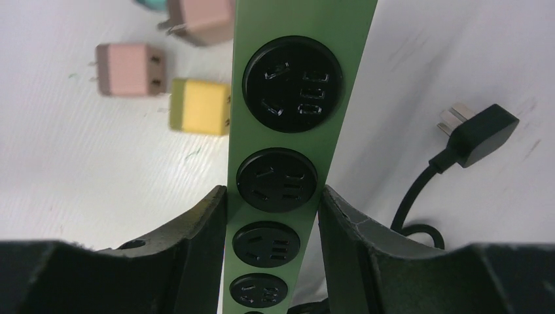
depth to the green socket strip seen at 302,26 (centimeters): 9
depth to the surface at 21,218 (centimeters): 30
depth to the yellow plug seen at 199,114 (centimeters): 21
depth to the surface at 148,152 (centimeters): 26
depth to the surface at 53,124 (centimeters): 27
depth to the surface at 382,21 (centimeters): 20
